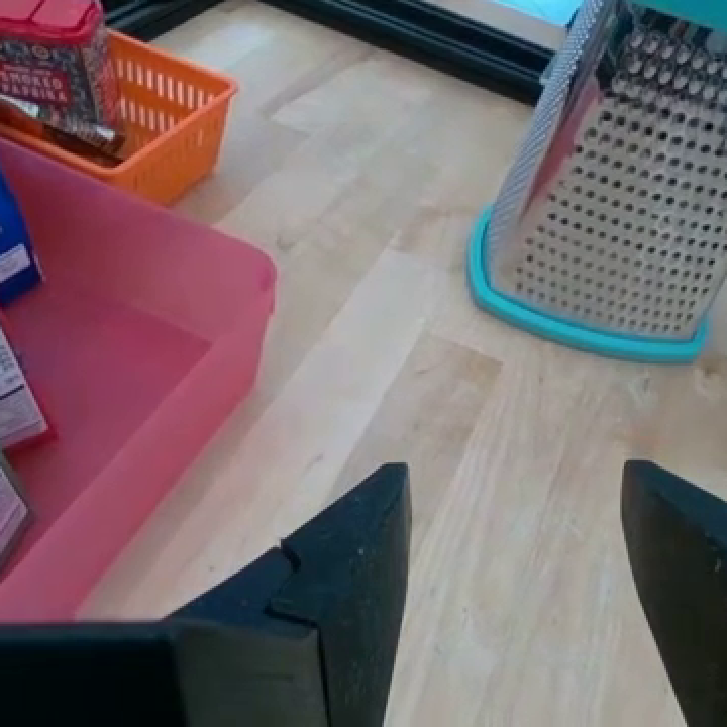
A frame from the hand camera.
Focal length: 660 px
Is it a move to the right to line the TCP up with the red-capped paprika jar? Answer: no
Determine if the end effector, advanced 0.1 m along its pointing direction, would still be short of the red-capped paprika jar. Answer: yes
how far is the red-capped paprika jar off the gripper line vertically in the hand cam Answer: up: 0.100 m
